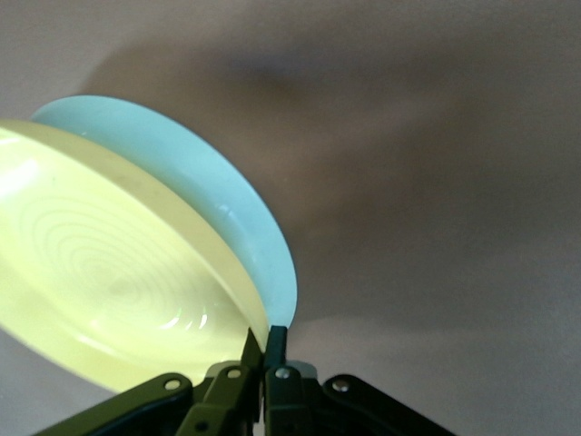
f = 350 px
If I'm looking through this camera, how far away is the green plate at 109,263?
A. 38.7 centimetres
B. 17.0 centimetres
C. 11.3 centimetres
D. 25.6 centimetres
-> B
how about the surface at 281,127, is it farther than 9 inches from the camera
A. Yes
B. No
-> B
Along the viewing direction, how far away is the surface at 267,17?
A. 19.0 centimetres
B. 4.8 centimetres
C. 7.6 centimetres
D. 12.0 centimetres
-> D
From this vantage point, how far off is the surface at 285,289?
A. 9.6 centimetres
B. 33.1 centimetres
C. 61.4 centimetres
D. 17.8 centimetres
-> D
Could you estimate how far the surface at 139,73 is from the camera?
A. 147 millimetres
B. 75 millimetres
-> A
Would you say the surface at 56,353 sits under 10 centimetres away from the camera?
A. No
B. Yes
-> A
